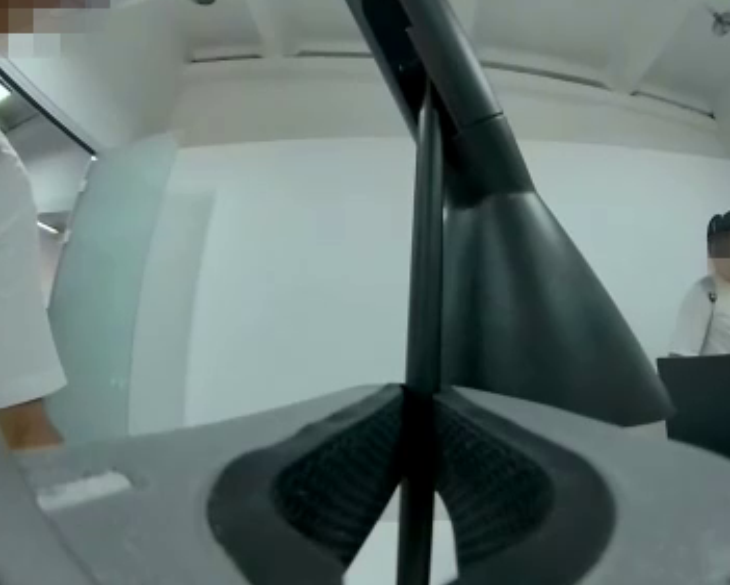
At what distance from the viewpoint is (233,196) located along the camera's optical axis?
73.24 inches

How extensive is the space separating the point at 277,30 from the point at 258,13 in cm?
21.3

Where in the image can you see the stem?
(425, 313)

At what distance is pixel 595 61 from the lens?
5.911ft

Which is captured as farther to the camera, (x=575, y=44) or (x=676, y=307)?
(x=575, y=44)

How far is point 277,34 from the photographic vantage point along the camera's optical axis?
204.5cm

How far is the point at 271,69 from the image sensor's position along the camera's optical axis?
7.339ft

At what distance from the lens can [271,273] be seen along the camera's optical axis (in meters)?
1.717

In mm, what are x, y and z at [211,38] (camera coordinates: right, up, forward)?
(-1480, 2186, 2170)

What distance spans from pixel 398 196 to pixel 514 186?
5.483ft

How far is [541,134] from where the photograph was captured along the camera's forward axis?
1.847 metres

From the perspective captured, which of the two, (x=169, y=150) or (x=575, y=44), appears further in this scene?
(x=575, y=44)

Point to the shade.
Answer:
(545,302)

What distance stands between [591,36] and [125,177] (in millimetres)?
3466

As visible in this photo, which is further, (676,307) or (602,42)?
(602,42)

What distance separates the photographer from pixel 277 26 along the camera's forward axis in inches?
78.42

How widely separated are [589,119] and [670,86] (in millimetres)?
1217

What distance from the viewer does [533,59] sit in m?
1.926

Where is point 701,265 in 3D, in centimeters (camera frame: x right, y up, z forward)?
(215.2, 7.5, 135.7)
